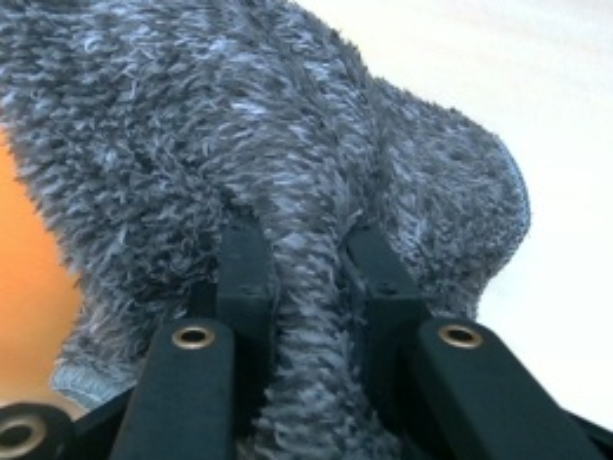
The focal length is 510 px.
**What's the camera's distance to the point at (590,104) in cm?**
Looks like 28.3 cm.

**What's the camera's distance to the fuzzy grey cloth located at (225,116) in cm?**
Looks like 9.7 cm.

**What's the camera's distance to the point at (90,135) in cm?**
Looks like 9.0 cm.

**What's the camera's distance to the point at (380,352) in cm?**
Looks like 7.9 cm.

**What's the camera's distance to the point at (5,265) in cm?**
Looks like 11.7 cm.

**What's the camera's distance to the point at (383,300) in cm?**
Looks like 7.7 cm.

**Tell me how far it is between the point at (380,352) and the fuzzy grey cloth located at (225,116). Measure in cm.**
Just about 5.1 cm.

